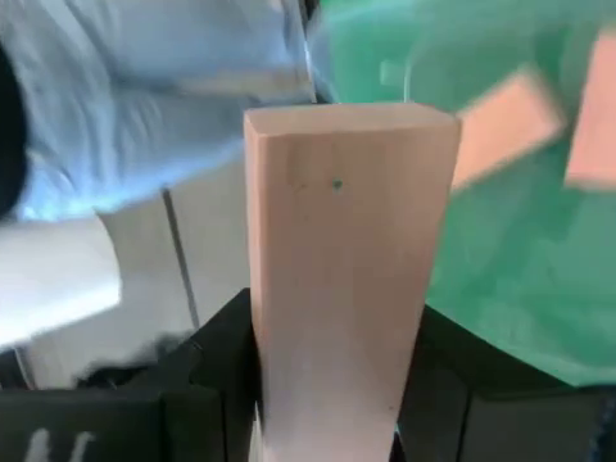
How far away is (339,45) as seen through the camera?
0.875 ft

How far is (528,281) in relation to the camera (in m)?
0.231

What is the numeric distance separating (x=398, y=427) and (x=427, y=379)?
2.0 centimetres

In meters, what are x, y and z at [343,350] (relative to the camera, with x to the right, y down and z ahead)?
(0.006, 0.022, 0.078)

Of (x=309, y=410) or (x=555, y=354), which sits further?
(x=555, y=354)

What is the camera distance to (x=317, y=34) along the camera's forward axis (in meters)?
0.275

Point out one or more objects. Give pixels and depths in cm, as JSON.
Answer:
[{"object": "salmon pink bar", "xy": [342, 268], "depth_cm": 7.0}]

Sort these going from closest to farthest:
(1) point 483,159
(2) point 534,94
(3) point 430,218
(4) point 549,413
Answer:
(4) point 549,413 → (3) point 430,218 → (2) point 534,94 → (1) point 483,159

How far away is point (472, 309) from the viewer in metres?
0.255

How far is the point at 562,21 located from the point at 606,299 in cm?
13.0

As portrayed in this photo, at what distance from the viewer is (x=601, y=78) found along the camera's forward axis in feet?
0.570

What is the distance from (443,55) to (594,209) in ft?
0.349

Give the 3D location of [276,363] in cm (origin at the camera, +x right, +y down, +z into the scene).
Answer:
(-0.6, 2.5, 7.8)

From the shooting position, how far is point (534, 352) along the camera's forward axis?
238 millimetres

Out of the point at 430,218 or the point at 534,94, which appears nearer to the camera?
the point at 430,218

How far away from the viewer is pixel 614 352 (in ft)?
0.702

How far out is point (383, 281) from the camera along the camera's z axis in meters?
0.073
